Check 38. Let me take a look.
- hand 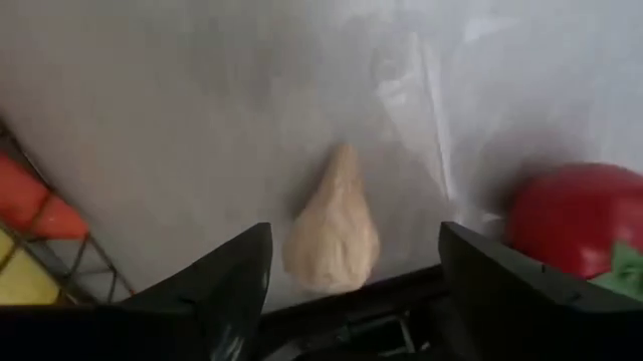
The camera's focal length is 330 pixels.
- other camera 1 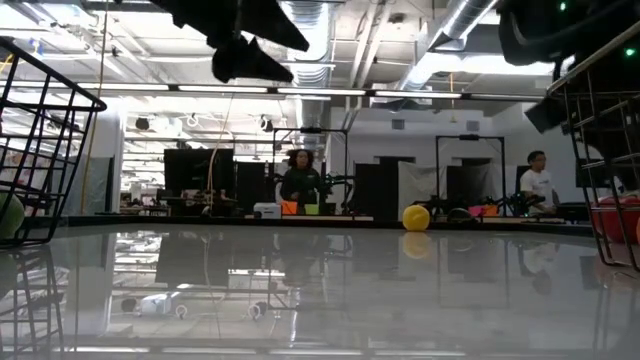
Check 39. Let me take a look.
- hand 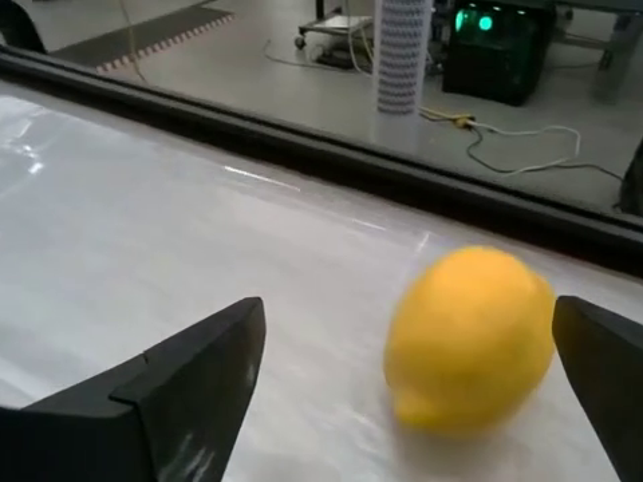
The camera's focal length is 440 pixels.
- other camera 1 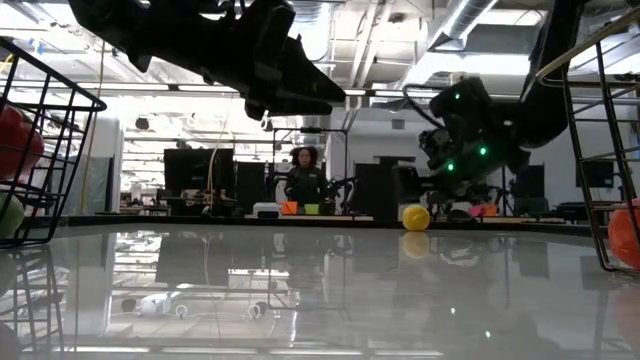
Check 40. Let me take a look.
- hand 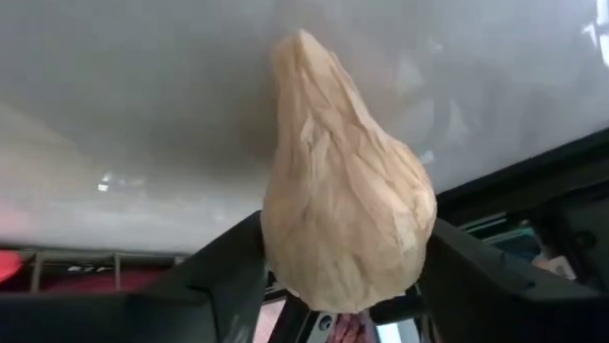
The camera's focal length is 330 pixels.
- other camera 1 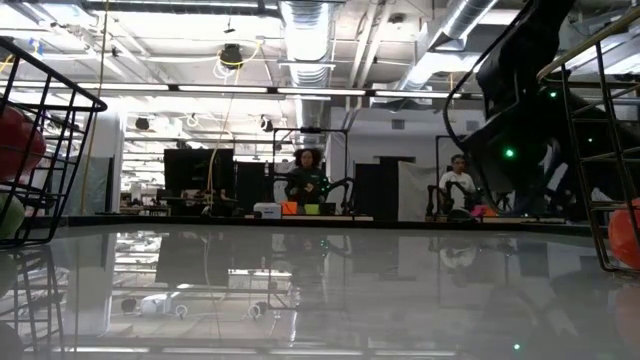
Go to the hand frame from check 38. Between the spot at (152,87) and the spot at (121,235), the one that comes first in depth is the spot at (152,87).
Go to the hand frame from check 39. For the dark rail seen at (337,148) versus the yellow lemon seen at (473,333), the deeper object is the dark rail.
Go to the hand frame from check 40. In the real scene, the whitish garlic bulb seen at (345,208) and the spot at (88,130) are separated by 66 mm, point to point.
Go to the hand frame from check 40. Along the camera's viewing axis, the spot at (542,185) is 129 mm out.
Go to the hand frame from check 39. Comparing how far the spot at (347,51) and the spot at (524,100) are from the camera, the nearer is the spot at (524,100).
